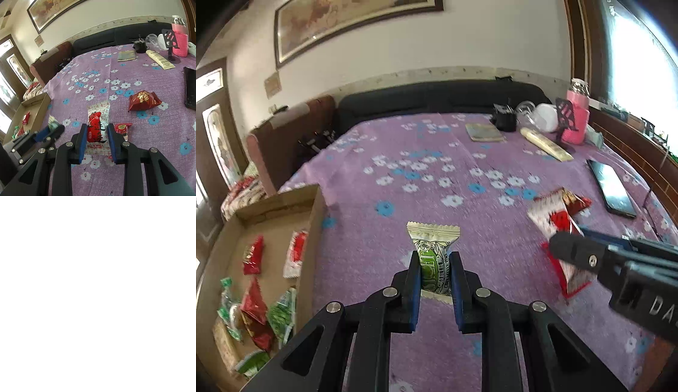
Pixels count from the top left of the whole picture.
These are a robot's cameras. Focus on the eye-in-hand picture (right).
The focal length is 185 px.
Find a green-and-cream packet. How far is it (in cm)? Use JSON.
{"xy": [434, 256], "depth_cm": 10.1}
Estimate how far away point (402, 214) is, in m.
0.221
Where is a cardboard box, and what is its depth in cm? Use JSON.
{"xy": [312, 217], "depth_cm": 17.8}
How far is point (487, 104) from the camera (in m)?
1.222
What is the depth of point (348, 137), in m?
0.484
